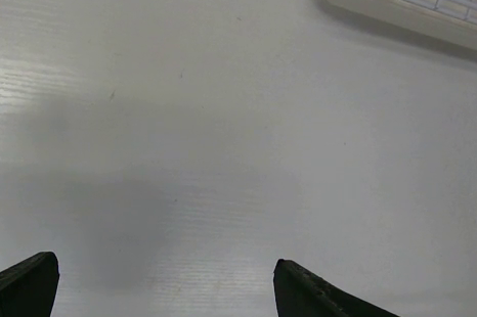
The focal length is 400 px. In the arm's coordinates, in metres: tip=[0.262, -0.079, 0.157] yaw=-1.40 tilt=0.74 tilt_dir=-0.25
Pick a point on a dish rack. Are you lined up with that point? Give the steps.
Dish rack: pixel (459, 6)
Spot straight below the gripper: (101, 201)
Error right in the image ≈ 0.250 m
Error up in the image ≈ 0.137 m
Image right, in the arm's axes = (cos(yaw), sin(yaw)) = (cos(-1.40), sin(-1.40)) = (0.170, -0.985)
Image up, in the arm's axes = (-sin(yaw), cos(yaw)) = (0.985, 0.170)
Move = error right * image right + error up * image up = 0.250 * (0.170, -0.985) + 0.137 * (0.985, 0.170) = (0.177, -0.223) m
New position = tip + move = (0.262, -0.079) + (0.177, -0.223) = (0.439, -0.302) m
Length of the move = sqrt(0.177^2 + (-0.223)^2) = 0.285 m
Lined up (within 0.02 m)? 0.285 >= 0.02, so no
